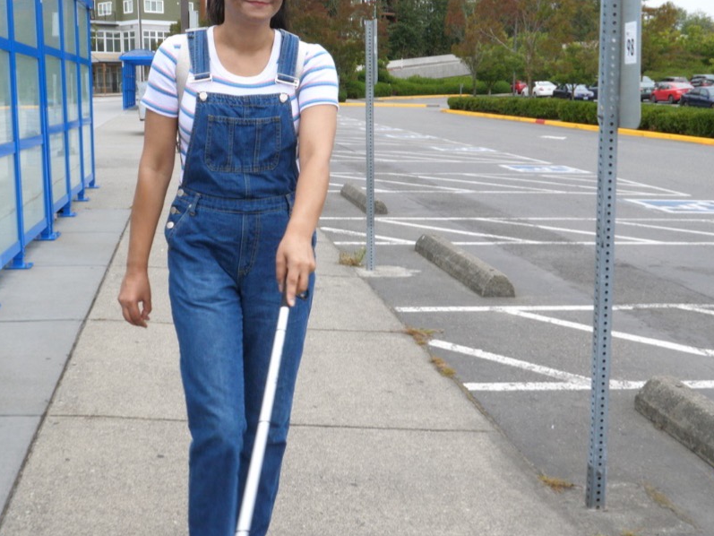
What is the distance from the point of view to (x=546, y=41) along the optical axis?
3686 cm

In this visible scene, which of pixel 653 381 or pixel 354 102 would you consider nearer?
pixel 653 381

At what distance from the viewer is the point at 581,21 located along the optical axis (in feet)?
163

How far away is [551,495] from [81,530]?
179cm

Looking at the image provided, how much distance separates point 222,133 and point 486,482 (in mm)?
2052

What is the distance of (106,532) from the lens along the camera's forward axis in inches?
133

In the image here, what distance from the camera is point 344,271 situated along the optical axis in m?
8.58

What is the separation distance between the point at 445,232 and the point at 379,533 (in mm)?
7901

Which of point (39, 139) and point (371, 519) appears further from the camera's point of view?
point (39, 139)

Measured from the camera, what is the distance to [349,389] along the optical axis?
5161 mm

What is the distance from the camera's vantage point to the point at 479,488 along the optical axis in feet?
13.0

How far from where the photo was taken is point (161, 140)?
2.71 metres

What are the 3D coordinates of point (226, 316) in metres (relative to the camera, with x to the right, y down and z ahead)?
(-0.34, 0.13, 2.64)

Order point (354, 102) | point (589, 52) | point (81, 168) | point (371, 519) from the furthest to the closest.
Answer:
point (354, 102), point (589, 52), point (81, 168), point (371, 519)

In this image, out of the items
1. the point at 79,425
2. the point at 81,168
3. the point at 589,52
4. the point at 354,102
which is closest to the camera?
the point at 79,425

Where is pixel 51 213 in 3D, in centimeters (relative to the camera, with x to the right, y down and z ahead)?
(-292, -52, 942)

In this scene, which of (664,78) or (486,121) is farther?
(664,78)

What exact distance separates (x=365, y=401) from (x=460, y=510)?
1.30 meters

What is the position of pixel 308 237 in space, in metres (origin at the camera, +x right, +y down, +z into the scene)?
(-0.12, -0.08, 2.54)

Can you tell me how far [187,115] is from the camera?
2.64m

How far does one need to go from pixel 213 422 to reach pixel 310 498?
1.27m

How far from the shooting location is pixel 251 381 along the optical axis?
2.81 meters

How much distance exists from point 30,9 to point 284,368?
273 inches
